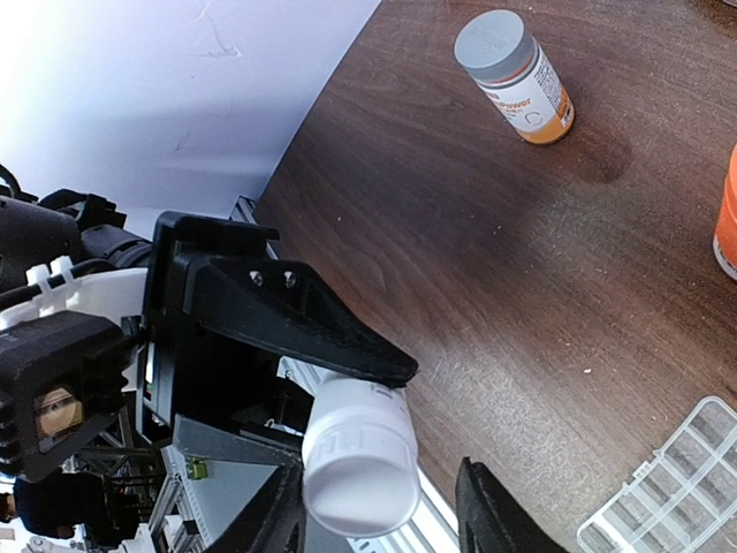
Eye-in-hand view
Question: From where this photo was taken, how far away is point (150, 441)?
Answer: 14.0 cm

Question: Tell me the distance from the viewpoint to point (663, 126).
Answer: 21.8 cm

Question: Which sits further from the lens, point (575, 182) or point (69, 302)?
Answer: Point (575, 182)

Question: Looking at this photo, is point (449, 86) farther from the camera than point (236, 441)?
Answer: Yes

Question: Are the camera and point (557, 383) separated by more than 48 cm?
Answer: No

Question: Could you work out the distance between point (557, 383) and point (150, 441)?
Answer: 25.0 cm

